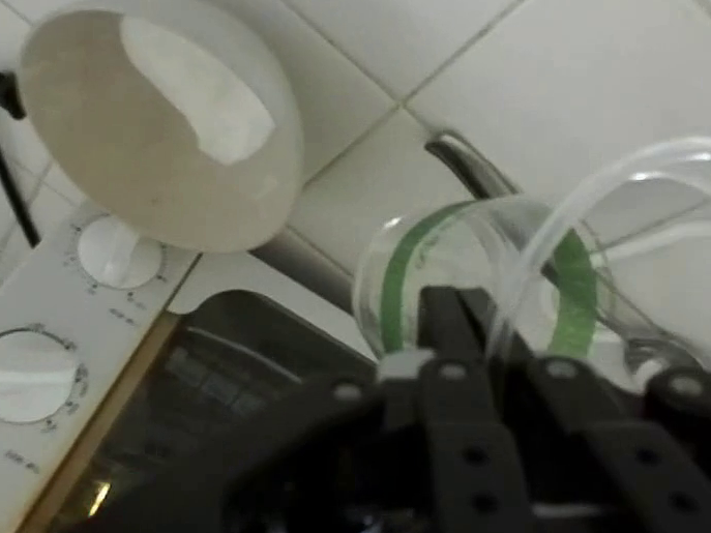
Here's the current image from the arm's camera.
> Pixel (366, 396) nearer to the lens than pixel (144, 424)? Return a boolean.
true
> How much more distant from the viewpoint is pixel (271, 181) than pixel (405, 357) in cm? Just the number.
18.6
> What distance separates pixel (385, 99) from the camera in cm? Just the number.
32.7
> Depth of pixel (455, 508) from the viewer in cm? Just the number.
8.8
> Tell me how far it is between pixel (455, 508) and pixel (366, 396). Report lengths in cm. Just the number.
3.4
> How far off is pixel (129, 506) from whoever took this picture in cm? Just the number.
9.4
> Judging from the image, how far is pixel (129, 506) from pixel (405, 357) in cm? Just the number.
6.3
